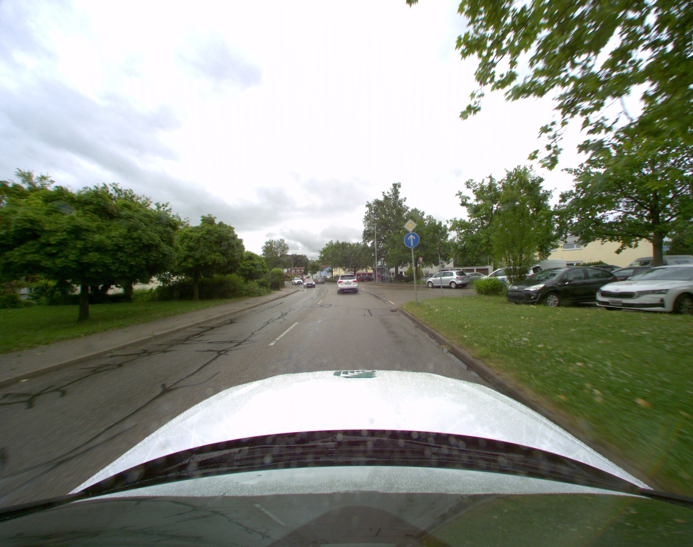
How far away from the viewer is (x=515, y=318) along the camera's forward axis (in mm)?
6254

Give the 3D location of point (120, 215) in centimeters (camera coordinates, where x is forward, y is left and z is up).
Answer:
(955, 850, 207)

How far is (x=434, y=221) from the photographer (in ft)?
105

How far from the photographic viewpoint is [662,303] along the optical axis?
21.8 feet

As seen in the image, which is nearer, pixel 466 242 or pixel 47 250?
pixel 47 250

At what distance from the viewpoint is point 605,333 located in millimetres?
4392

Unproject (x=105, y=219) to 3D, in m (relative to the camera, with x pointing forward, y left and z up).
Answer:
(8.92, 8.47, 1.77)

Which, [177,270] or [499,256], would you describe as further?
[177,270]

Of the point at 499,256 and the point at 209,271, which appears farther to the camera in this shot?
the point at 209,271

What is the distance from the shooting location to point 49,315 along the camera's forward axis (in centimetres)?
1047

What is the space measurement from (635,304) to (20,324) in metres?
18.9

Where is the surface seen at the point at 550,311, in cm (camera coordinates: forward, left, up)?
(680, -522, -104)

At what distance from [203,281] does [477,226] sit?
2468cm

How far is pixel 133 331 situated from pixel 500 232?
15.5 m

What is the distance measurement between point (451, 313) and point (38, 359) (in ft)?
31.4

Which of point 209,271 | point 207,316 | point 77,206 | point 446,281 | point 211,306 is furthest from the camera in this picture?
point 446,281

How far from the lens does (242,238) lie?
17.7 metres

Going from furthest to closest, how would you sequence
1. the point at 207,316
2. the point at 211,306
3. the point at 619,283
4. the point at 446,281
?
the point at 446,281, the point at 211,306, the point at 207,316, the point at 619,283

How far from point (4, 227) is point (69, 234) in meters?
1.60

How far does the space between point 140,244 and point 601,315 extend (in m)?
13.8

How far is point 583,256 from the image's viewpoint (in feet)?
116

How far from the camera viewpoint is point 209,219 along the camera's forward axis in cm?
1613

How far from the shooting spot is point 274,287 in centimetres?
3242
